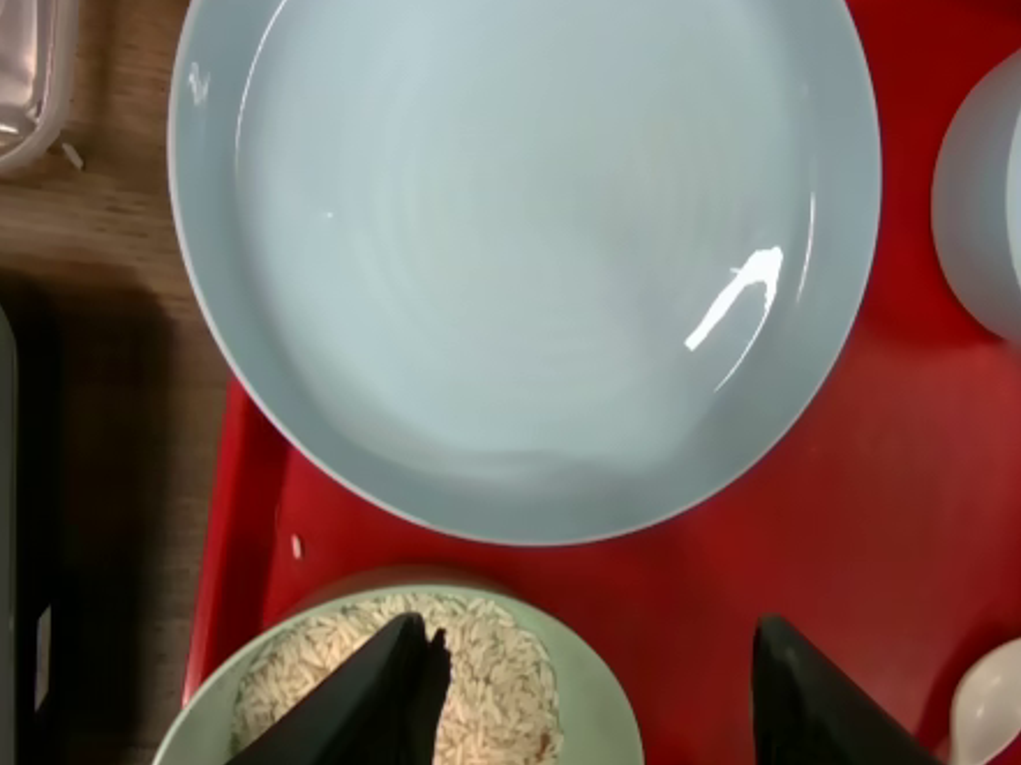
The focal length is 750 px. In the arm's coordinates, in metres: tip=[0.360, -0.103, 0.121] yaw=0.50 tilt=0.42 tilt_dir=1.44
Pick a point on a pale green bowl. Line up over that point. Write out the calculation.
Pale green bowl: pixel (597, 687)
Going straight down, the gripper lands at: (484, 459)
Offset right in the image ~ 0.028 m
Offset up in the image ~ -0.061 m
Image right, in the arm's axes = (cos(yaw), sin(yaw)) = (cos(0.50), sin(0.50)) = (0.878, 0.479)
Image up, in the arm's axes = (-sin(yaw), cos(yaw)) = (-0.479, 0.878)
Move = offset right * image right + offset up * image up = 0.028 * (0.878, 0.479) + (-0.061) * (-0.479, 0.878) = (0.054, -0.040) m
New position = tip + move = (0.360, -0.103) + (0.054, -0.040) = (0.414, -0.143) m
Distance to move = sqrt(0.054**2 + (-0.040)**2) = 0.067 m
Already lined up (within 0.02 m)? 0.067 >= 0.02, so no
